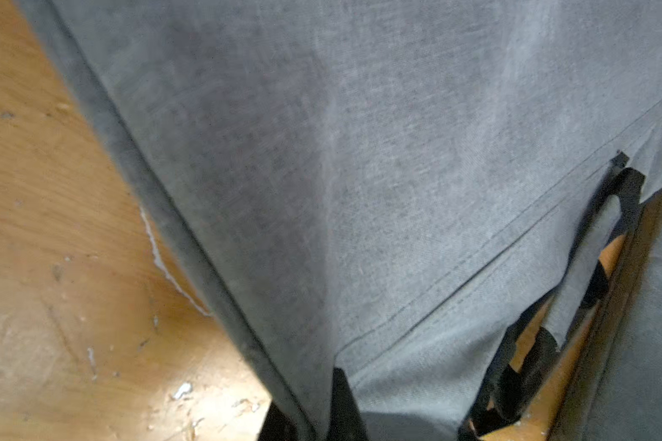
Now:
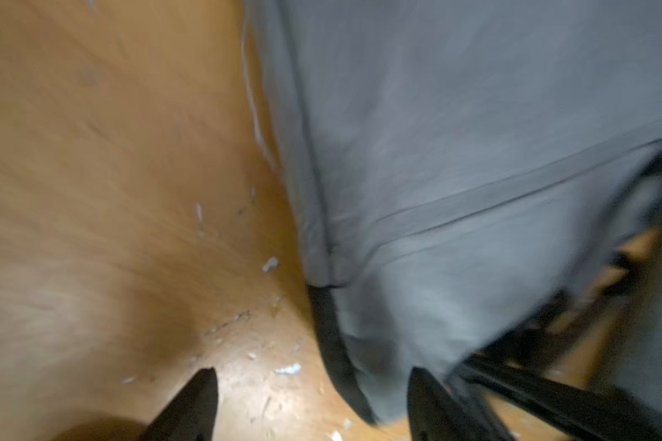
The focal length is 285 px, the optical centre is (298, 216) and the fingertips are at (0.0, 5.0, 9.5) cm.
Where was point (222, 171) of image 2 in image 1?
[117, 307]
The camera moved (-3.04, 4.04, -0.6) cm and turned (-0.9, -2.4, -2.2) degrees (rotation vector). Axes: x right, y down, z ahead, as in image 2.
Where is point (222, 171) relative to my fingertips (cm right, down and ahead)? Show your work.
Same point in image 1: (117, 307)
Lens distortion: small
Corrected for the turn = (117, 307) rotated by (0.9, 2.4, 2.2) degrees = (131, 293)
Disparity in y = 293 - 171 = 122 px
Pixels from centre = 293 - 216 = 77 px
Depth = (focal length * move down - pixels from centre * move ahead) / disparity = (285 * 4.04 - 77 * (-0.6)) / 122 = (1151.4 - (-46.2)) / 122 = 1197.6 / 122 = 9.8 cm
Right of the camera: about -2.6 cm
Down from the camera: about -1.4 cm
From the fingertips = (right, down, depth) - fingertips = (-2.6, -1.4, 9.8) - (0.0, 5.0, 9.5) = (-2.6, -6.4, 0.3) cm
Is that point where the fingertips would close? no
